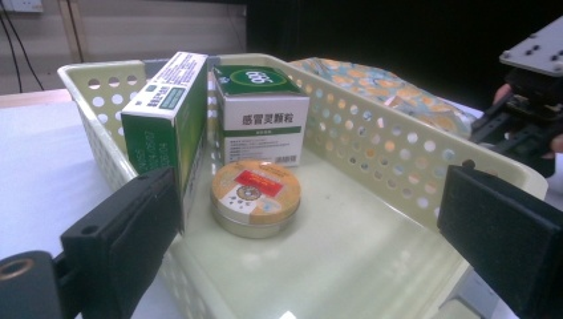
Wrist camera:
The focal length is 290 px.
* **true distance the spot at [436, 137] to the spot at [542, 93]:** 11.4 centimetres
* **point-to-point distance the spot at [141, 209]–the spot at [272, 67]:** 29.0 centimetres
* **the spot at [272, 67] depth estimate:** 33.5 centimetres
